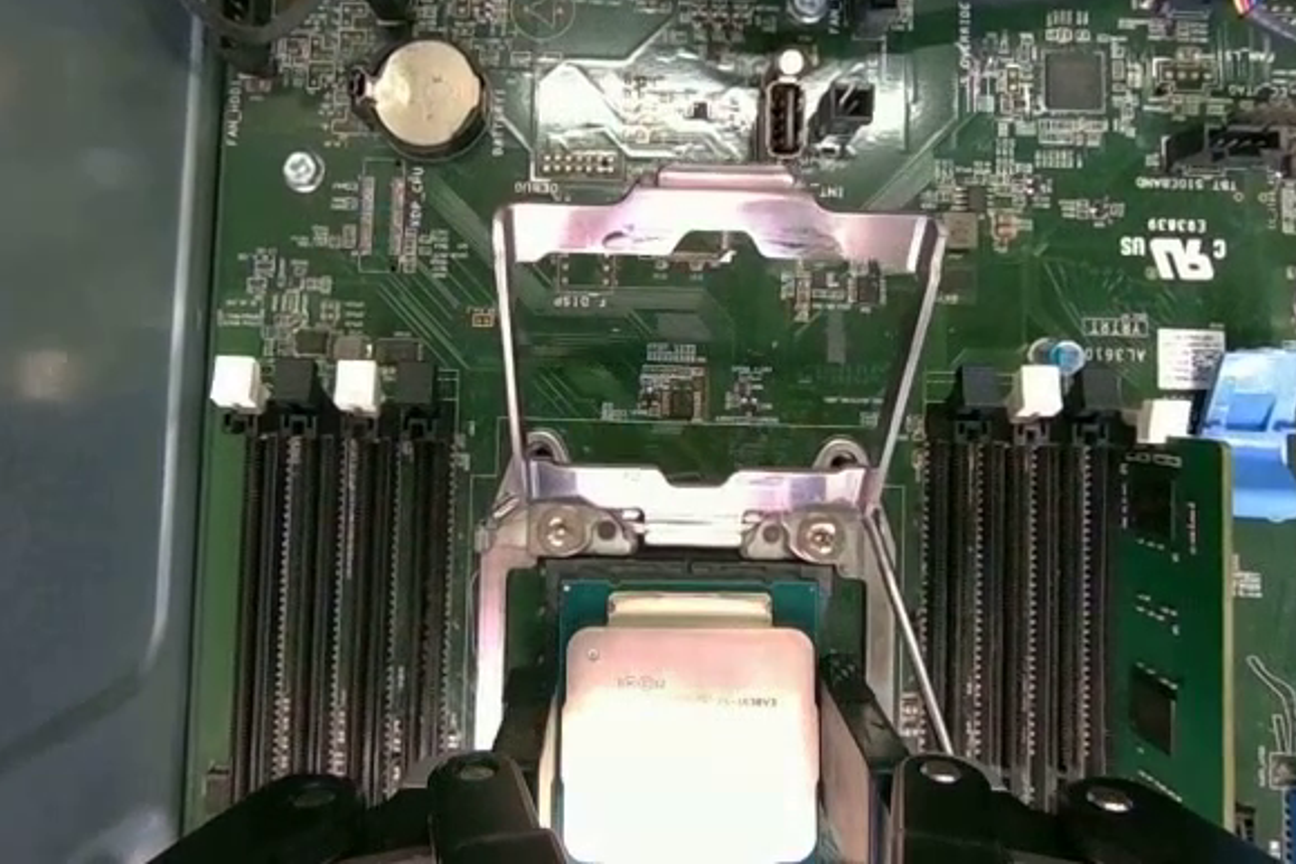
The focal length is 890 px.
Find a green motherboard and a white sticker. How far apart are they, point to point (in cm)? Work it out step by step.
Green motherboard: pixel (1026, 124), depth ≈ 16.9 cm
White sticker: pixel (1189, 354), depth ≈ 16.6 cm
Difference in the image plane ≈ 5.3 cm
Depth difference = 16.9 − 16.6 = 0.3 cm
Distance = √(difference in the image plane² + depth difference²) = √(5.3² + 0.3²) = 5.3 cm
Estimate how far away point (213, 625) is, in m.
0.159
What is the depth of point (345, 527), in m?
0.160
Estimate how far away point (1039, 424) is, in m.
0.157
